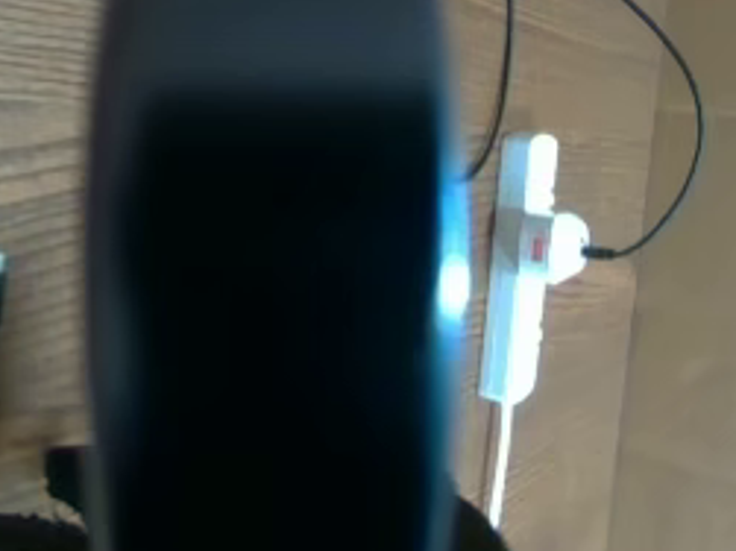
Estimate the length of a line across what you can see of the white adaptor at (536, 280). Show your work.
Actual span: about 20.4 cm
Edges: (526, 395), (549, 136)
Apparent span = sqrt((549 - 526)^2 + (395 - 136)^2) = 260 px
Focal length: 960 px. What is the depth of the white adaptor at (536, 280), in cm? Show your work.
Distance = focal length * actual span / apparent span = 960 * 20.4 / 260 = 75.3 cm
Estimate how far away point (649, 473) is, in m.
1.048
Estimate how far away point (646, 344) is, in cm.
105.1
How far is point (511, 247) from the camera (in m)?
0.708
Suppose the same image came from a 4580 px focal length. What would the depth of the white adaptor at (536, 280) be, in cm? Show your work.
Distance = focal length * actual span / apparent span = 4580 * 20.4 / 260 = 359.4 cm
